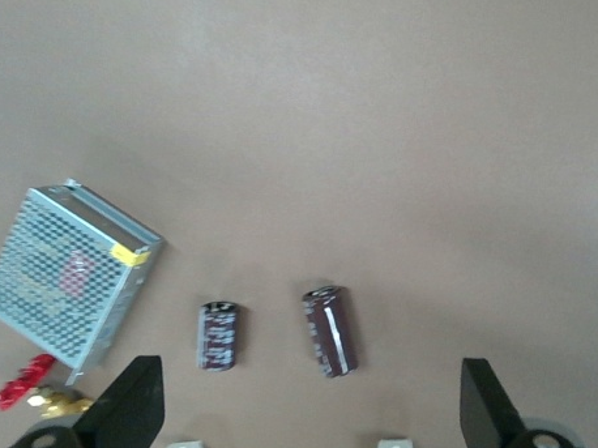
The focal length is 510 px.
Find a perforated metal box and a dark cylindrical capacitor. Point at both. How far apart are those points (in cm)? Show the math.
Perforated metal box: at (73, 265), depth ~ 38.5 cm
Dark cylindrical capacitor: at (327, 312), depth ~ 37.5 cm
Offset in the image plane ~ 19.7 cm
Depth offset = 38.5 - 37.5 = 1.0 cm
Total distance = sqrt(offset in the image plane**2 + depth offset**2) = sqrt(19.7**2 + 1.0**2) = 19.7 cm
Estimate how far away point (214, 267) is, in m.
0.41
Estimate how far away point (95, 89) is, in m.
0.41
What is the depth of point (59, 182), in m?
0.42
